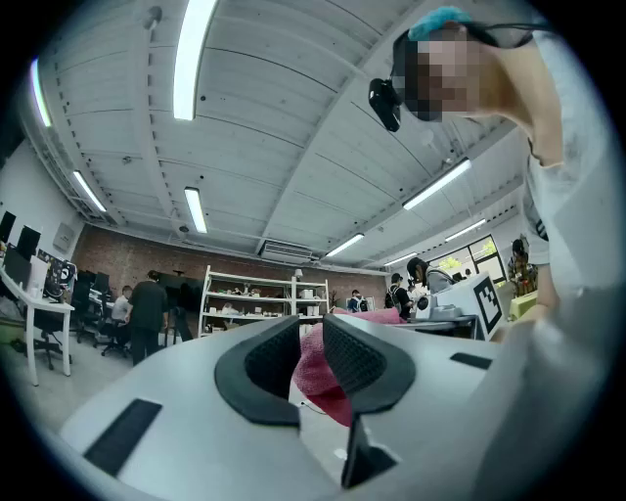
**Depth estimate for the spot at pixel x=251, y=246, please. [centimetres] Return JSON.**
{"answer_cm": 416.2}

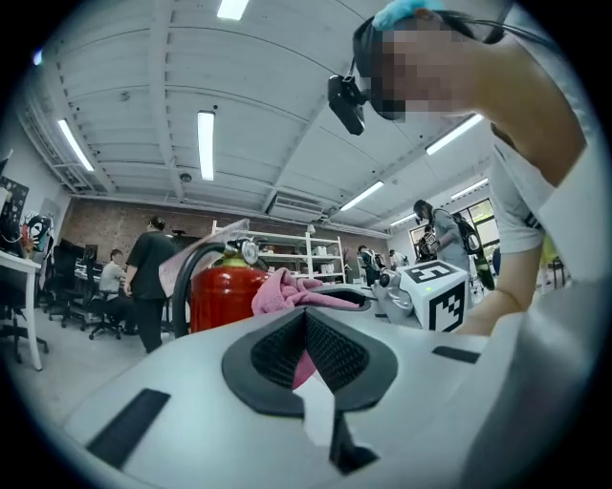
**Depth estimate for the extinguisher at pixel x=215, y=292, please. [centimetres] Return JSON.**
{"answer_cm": 16.1}

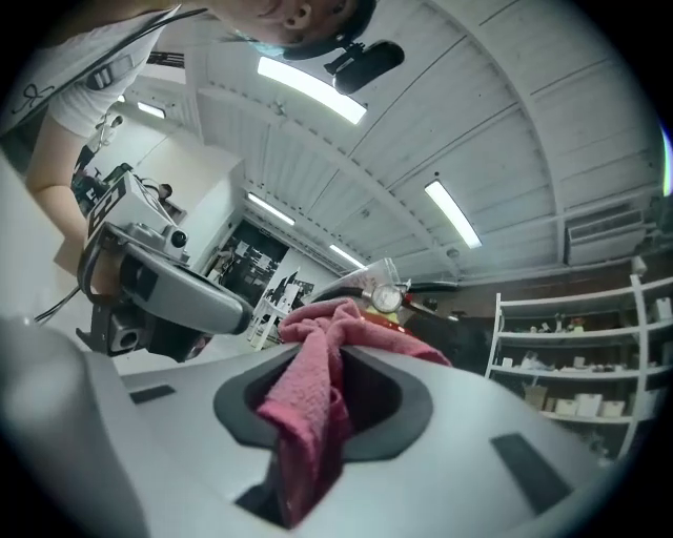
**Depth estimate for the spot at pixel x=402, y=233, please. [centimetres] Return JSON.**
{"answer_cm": 297.1}

